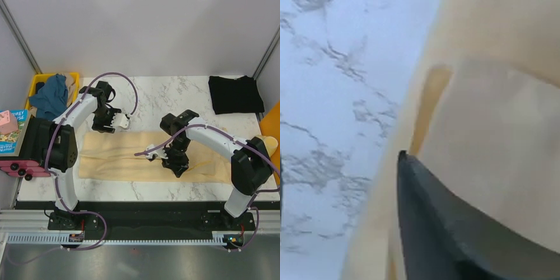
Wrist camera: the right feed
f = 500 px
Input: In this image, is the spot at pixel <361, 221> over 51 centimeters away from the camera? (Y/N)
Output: N.
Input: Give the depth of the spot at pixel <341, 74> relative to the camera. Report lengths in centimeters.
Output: Approximately 24.1 centimeters.
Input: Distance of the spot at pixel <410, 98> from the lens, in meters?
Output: Approximately 0.236 meters.
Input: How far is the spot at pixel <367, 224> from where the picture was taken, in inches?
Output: Approximately 10.8 inches.
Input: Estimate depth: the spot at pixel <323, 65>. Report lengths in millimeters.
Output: Approximately 241 millimeters.
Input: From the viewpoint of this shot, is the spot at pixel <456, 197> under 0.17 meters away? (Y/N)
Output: Y.
